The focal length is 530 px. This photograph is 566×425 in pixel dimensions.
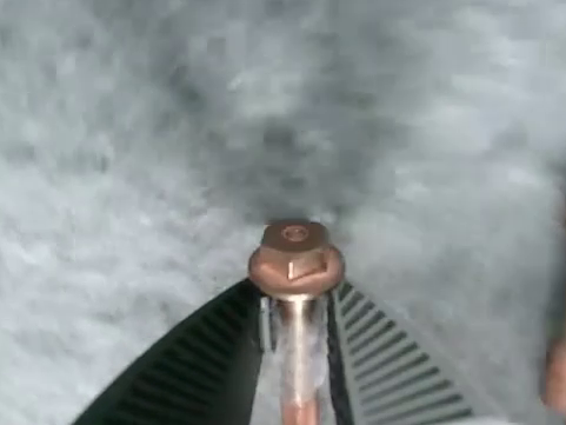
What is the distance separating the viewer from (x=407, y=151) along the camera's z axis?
113 mm

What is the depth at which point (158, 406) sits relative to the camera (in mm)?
90

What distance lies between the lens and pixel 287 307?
115mm

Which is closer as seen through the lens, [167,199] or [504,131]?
[504,131]

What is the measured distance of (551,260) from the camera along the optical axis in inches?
4.85

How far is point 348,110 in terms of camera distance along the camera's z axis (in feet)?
0.360

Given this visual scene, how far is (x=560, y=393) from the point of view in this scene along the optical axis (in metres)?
0.137

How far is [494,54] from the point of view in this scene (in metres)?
0.099

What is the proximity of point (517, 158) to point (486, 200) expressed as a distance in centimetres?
1.2

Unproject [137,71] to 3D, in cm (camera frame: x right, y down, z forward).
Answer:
(-3.0, -2.9, 11.2)

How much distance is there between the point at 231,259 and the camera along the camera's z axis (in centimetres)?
13.7

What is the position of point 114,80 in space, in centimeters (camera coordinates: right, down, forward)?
(-3.6, -2.8, 11.4)

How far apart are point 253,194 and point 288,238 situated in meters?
0.016

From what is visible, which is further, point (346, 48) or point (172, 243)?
point (172, 243)

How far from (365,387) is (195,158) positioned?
63mm

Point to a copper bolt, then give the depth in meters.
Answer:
[295,325], 0.118 meters

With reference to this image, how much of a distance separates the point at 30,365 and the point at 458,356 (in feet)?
0.436

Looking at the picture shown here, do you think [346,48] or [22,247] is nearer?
[346,48]
